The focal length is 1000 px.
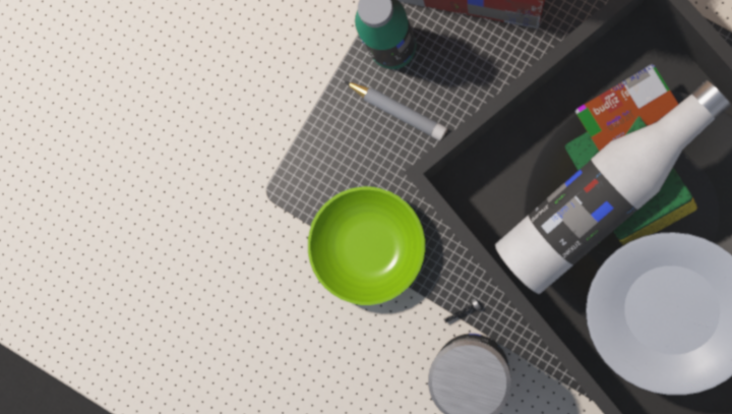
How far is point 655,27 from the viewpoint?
98.7 centimetres

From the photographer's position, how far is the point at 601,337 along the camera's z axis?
916 millimetres

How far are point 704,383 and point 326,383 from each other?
0.363 meters

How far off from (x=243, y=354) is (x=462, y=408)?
10.08 inches

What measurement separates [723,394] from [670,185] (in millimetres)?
220

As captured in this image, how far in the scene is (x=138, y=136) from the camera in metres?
1.053

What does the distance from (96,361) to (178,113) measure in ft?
0.905

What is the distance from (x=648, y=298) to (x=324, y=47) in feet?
1.341

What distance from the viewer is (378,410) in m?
1.003

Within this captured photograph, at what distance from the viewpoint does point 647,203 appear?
89.7 centimetres

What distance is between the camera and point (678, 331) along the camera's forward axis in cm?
90.7

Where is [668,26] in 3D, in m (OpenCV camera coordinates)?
(0.294, -0.175, 0.973)

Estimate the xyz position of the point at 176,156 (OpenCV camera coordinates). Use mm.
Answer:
(-200, -54, 1047)

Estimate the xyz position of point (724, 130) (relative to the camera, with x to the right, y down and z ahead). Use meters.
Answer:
(0.342, -0.073, 0.955)

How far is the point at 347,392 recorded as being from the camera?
100.8 cm

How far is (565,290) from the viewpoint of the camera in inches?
37.93

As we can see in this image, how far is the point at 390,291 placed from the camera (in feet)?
3.232
